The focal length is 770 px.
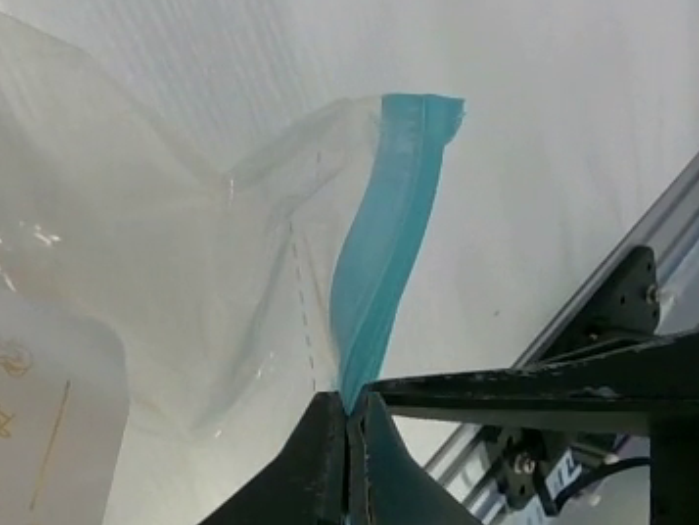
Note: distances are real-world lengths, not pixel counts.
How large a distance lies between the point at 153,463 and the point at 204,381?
0.035 metres

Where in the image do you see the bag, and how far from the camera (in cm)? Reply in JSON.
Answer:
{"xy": [100, 218], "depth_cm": 23.9}

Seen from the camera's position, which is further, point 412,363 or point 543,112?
point 543,112

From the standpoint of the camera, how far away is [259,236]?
0.287 m

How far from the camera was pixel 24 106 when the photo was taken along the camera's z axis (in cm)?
21.7

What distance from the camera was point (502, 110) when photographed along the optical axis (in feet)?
1.264

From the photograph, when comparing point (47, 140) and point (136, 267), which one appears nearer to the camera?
point (47, 140)

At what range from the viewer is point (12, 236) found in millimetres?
220

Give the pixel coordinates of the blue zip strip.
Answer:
(392, 218)

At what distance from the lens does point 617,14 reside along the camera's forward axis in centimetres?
45.4

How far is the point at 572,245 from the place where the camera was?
46.4cm

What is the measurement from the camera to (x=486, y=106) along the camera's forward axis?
37.5 centimetres

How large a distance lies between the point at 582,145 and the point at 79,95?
0.310 m

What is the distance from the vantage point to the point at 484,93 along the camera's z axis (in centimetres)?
37.2

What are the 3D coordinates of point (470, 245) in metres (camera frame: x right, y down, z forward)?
(0.061, -0.008, 0.387)

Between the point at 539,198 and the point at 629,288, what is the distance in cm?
12.4

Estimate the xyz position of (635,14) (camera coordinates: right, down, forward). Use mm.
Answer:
(172, -149, 470)

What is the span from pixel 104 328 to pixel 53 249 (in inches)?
1.25

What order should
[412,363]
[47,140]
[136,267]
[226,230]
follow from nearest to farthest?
[47,140]
[136,267]
[226,230]
[412,363]
